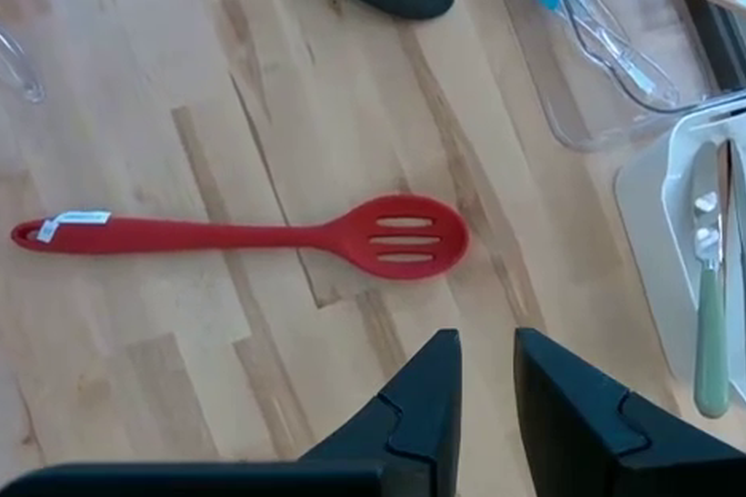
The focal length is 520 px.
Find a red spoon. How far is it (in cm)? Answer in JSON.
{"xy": [397, 236], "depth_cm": 34.8}
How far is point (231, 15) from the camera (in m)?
0.347
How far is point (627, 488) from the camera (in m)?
0.059
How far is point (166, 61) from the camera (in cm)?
33.5
